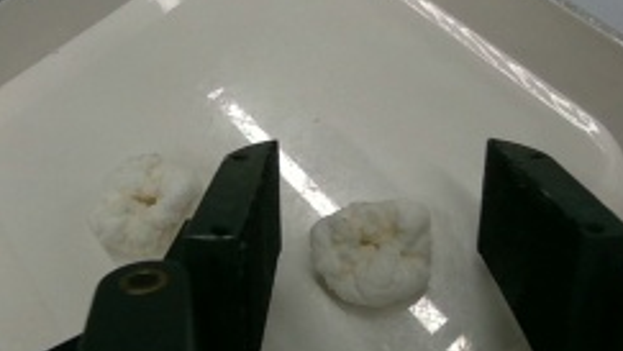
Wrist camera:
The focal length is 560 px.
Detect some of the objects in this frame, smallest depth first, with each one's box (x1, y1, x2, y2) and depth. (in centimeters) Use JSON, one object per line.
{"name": "white cotton ball", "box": [310, 200, 431, 307], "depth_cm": 10.7}
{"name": "white cotton ball", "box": [87, 154, 200, 261], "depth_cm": 11.7}

